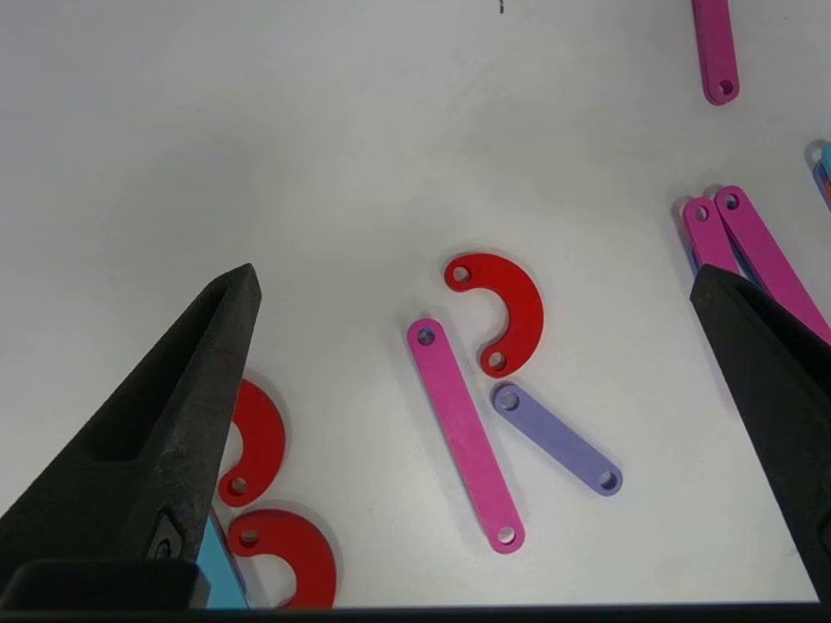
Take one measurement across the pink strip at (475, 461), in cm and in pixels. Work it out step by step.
Physical size ≈ 13.1 cm
Edges: (419, 321), (512, 551)
Apparent size = √((512 - 419)² + (551 - 321)²) = 248 px
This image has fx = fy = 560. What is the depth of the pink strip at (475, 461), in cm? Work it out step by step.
Distance = focal length · physical size / apparent size = 560 · 13.1 / 248 = 29.6 cm
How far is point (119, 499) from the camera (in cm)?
6.9
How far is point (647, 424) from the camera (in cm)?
31.7
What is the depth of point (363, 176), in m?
0.304
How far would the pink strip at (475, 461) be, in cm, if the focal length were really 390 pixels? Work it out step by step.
Distance = focal length · physical size / apparent size = 390 · 13.1 / 248 = 20.6 cm
